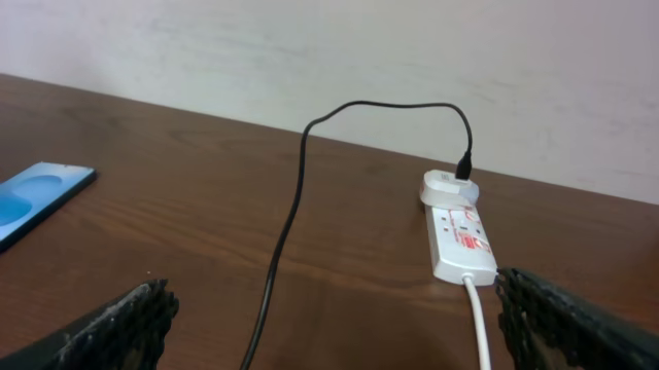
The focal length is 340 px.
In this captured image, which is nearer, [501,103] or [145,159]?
[145,159]

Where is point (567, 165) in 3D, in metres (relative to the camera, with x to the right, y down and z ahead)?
(0.428, -0.031, 0.587)

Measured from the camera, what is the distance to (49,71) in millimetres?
653

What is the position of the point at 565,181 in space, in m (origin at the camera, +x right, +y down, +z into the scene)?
(0.434, -0.004, 0.600)

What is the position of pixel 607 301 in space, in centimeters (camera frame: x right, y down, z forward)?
(29.1, 12.3, 34.3)

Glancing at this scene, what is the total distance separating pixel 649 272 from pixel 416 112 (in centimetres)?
37.5

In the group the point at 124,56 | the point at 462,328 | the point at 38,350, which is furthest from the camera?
the point at 124,56

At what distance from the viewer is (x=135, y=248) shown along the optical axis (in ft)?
1.076

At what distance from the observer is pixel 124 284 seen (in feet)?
0.949

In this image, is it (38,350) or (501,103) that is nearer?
(38,350)

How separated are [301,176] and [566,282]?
346mm

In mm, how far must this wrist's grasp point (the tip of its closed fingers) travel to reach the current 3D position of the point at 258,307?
213

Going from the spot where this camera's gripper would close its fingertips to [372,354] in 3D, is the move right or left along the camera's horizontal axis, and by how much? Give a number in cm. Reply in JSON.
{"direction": "right", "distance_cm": 3.6}

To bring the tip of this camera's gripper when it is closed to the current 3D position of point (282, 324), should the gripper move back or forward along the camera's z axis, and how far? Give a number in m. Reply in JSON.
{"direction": "forward", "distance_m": 0.181}

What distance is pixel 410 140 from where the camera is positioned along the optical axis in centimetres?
60.8

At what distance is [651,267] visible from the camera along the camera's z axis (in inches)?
15.88

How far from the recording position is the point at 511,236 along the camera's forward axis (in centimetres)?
42.3

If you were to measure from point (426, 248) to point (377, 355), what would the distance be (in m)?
0.156

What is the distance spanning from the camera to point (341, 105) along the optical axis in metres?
0.596

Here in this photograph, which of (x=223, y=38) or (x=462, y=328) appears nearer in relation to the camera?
(x=462, y=328)

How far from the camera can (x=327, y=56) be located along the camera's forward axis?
0.561m

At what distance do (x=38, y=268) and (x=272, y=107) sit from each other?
0.420 meters

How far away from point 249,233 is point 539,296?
1.055 ft

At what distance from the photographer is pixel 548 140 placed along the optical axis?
57.2 centimetres

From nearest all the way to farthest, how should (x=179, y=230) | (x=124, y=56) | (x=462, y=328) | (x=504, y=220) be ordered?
(x=462, y=328)
(x=179, y=230)
(x=504, y=220)
(x=124, y=56)

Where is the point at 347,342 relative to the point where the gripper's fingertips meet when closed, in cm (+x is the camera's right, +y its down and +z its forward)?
(1.7, 9.4, 17.3)
